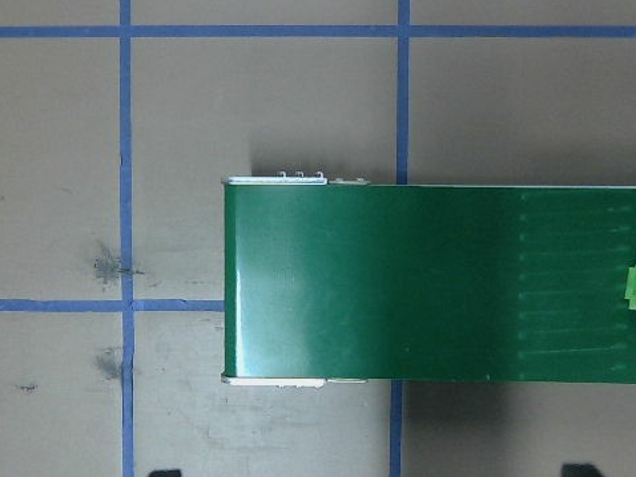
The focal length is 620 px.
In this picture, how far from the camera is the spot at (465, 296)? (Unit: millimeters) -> 465
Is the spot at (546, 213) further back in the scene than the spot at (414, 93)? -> nope
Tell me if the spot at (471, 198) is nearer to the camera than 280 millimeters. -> nope
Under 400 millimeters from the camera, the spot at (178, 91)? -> nope
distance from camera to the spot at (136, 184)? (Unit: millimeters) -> 546
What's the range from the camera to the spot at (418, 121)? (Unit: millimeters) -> 533
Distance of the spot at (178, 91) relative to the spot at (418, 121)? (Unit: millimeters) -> 210
